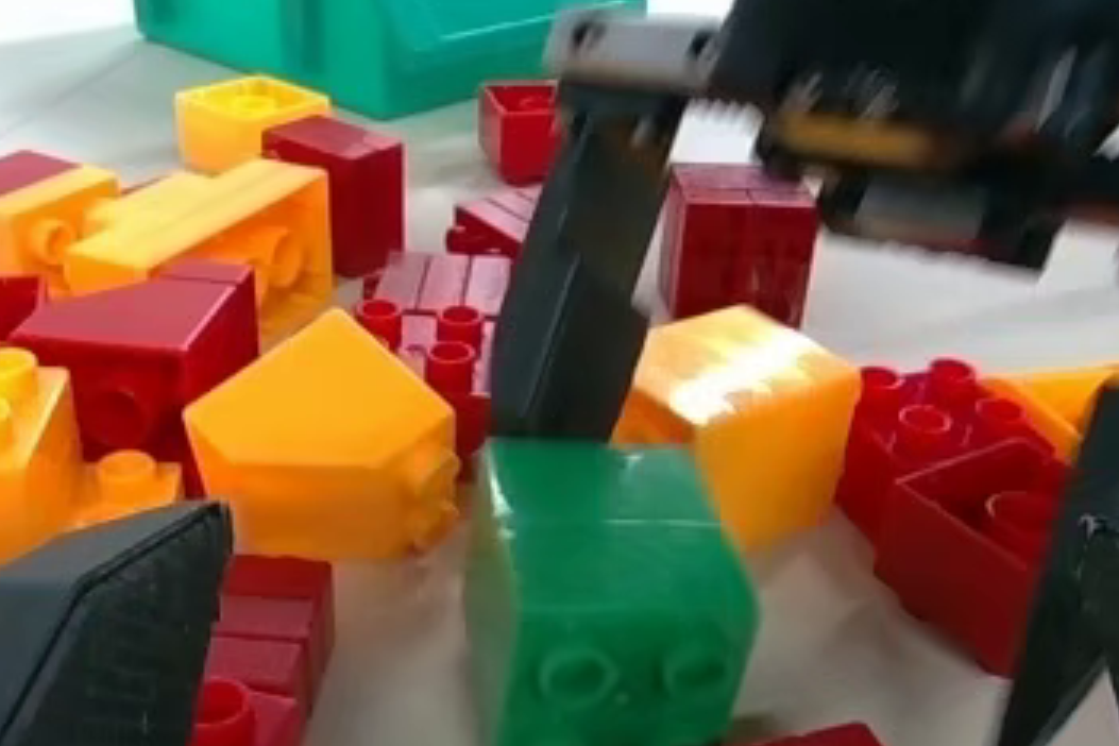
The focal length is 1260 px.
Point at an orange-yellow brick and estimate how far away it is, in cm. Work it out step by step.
Pixel: (323, 438)
Endpoints: (264, 359), (393, 552)
Apparent size = √((393 − 264)² + (552 − 359)²) = 232 px
True size ≈ 3.8 cm
Depth = focal length × true size / apparent size = 1260 × 3.8 / 232 = 20.6 cm
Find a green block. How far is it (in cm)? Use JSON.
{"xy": [607, 597], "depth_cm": 15.1}
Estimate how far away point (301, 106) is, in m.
0.348
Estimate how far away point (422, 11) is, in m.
0.413
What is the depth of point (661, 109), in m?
0.182
